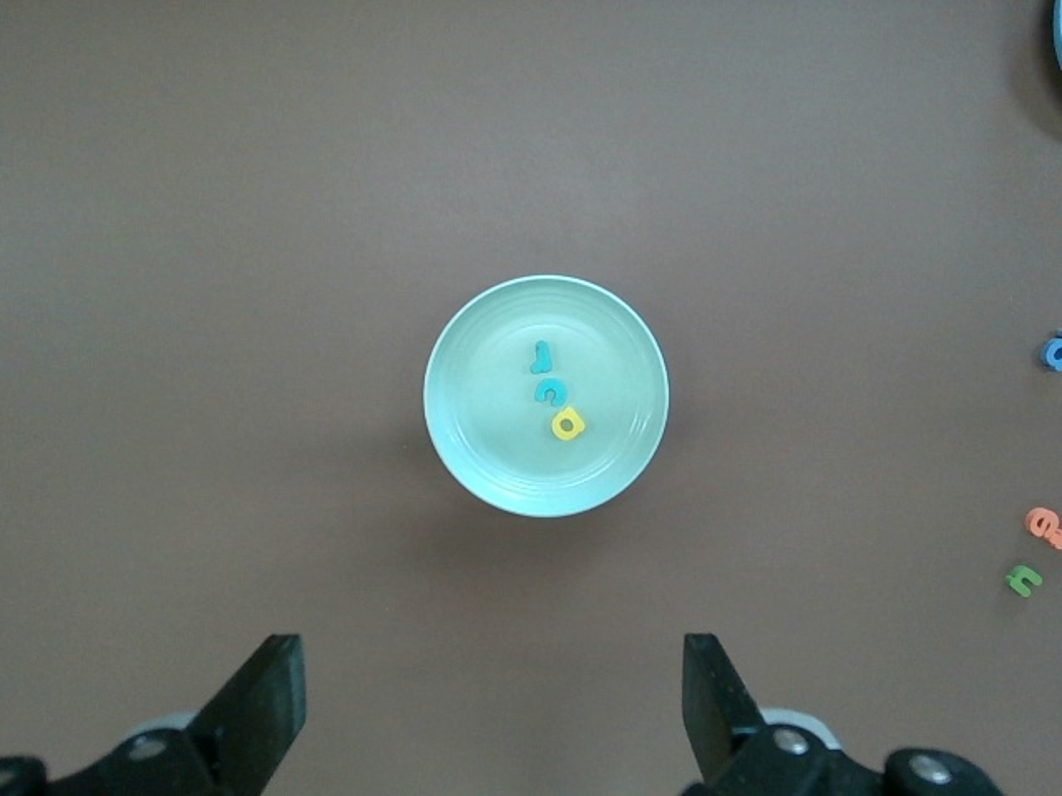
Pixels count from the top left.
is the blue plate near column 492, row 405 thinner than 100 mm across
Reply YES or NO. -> NO
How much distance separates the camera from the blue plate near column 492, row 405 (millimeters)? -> 541
